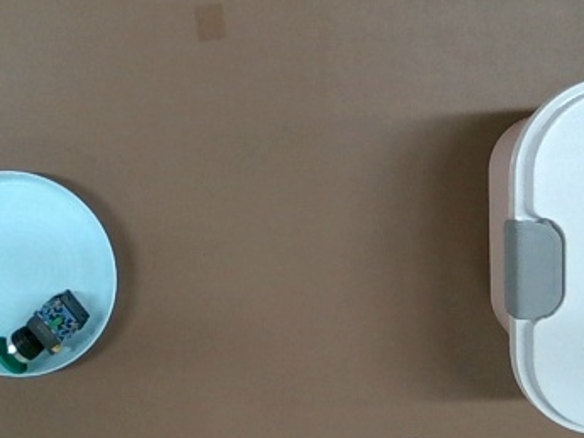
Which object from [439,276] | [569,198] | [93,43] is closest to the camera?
[569,198]

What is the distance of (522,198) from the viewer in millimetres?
425

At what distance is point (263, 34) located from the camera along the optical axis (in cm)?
55.0

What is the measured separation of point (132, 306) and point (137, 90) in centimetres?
19.2

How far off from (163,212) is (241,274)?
0.289ft

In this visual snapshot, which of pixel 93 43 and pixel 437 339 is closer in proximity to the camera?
pixel 93 43

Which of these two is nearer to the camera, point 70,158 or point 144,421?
point 70,158

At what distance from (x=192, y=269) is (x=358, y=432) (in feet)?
0.69

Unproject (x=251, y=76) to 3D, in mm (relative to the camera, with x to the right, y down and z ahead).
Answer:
(-35, -121, 555)

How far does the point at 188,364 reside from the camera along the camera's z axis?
59.3 centimetres

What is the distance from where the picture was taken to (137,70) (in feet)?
1.81

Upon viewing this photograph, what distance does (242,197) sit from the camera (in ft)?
1.87

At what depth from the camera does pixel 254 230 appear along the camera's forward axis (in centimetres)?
57.5

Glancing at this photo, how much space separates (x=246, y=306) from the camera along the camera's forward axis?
1.920ft

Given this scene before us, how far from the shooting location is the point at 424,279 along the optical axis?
584 mm

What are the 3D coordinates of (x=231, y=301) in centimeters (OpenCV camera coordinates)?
(-5.5, 7.4, 58.5)

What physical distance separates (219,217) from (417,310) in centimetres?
19.3

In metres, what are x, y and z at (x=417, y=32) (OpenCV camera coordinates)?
(0.104, -0.156, 0.552)

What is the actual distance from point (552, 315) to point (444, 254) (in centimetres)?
15.5

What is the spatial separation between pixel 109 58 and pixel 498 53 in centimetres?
32.8

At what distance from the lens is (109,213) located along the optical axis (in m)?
0.57

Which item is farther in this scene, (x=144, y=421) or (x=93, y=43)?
(x=144, y=421)

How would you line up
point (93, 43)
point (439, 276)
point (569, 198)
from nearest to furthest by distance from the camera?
1. point (569, 198)
2. point (93, 43)
3. point (439, 276)
